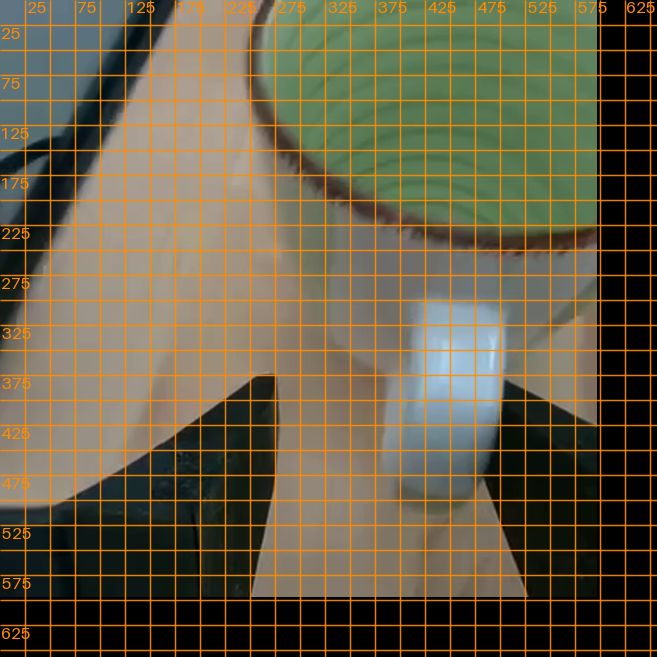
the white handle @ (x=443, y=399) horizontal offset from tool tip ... right 0.7 cm
